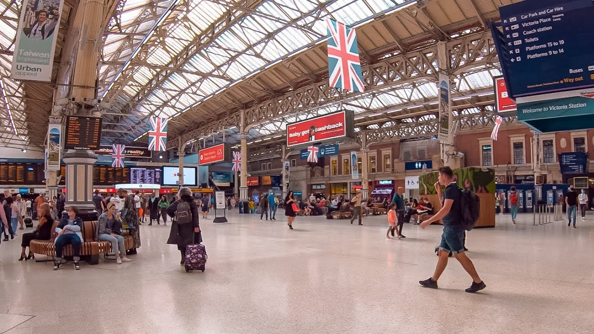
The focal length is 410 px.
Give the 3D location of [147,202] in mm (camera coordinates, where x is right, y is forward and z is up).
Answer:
(-8748, 24094, -2048)

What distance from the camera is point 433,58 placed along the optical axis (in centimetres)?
1762

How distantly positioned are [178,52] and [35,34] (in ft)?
48.5

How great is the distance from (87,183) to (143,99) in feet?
71.2

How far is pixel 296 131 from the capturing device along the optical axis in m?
20.1

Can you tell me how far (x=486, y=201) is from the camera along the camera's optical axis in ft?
50.9

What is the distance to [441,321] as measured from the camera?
403 centimetres

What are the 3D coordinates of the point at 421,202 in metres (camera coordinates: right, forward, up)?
(5.09, 16.91, -1.44)

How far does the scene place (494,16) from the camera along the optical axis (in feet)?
50.4

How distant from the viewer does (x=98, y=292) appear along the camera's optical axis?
5508 mm

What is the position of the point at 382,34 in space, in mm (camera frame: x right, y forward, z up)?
(3754, 18172, 5861)

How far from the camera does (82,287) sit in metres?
5.82

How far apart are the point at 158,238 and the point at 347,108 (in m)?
20.2

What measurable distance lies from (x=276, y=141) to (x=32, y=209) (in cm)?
2349

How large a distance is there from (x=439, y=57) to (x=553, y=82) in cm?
1086

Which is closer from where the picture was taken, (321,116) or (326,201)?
(321,116)

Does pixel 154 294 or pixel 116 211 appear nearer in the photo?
pixel 154 294

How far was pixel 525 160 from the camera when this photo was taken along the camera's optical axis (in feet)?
108

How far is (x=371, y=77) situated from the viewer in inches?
810

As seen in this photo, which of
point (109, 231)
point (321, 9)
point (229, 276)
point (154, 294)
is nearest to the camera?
point (154, 294)

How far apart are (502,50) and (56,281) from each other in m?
8.49

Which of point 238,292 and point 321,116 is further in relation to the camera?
point 321,116

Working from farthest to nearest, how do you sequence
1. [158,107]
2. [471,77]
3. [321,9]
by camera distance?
[158,107] → [471,77] → [321,9]
